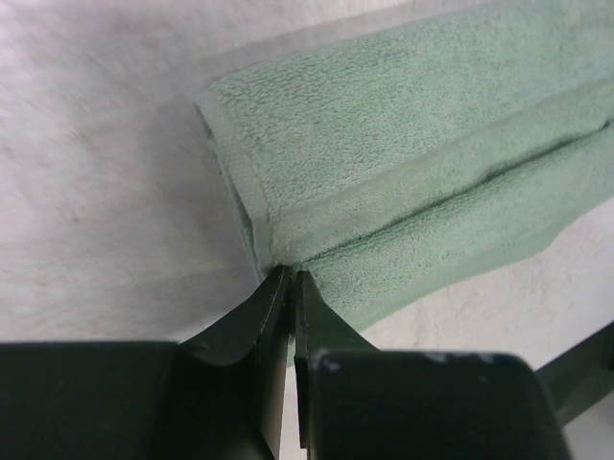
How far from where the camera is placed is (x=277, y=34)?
121 millimetres

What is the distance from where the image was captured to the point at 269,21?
0.12m

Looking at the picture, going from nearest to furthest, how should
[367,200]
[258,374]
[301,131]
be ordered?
[258,374] < [301,131] < [367,200]

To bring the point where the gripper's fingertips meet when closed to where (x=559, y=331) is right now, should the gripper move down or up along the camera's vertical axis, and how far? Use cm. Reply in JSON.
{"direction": "down", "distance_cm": 6.0}

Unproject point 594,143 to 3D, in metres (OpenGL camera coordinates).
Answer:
(0.155, 0.049, -0.200)

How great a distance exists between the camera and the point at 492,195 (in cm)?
18.1

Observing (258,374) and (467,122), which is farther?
(467,122)

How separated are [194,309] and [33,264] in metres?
0.06

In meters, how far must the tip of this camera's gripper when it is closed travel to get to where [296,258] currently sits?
0.009

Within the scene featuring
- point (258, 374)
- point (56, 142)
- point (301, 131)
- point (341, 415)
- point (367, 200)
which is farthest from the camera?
point (367, 200)

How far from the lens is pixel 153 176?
0.12 meters

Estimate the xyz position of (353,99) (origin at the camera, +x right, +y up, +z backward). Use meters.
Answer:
(0.018, 0.049, -0.137)

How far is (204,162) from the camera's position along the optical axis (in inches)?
5.01

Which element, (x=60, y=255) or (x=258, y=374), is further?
(x=60, y=255)

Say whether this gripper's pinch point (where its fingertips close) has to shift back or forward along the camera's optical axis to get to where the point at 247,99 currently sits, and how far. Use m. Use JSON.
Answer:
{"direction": "back", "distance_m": 0.028}

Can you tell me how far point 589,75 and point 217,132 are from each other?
7.16 inches

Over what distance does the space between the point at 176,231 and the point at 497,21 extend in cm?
15.0

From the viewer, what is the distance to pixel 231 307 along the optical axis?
15.5 cm

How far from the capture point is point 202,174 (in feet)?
0.42

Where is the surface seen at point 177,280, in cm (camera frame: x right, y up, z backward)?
(-4.8, -1.7, -14.0)

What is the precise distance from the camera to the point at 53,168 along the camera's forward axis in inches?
4.29

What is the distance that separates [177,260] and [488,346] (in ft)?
0.73

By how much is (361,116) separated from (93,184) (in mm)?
94

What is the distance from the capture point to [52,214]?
114 mm

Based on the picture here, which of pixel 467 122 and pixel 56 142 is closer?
pixel 56 142

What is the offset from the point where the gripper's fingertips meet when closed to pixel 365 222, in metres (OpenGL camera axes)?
(0.031, 0.022, -0.012)

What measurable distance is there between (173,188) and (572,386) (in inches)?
16.21
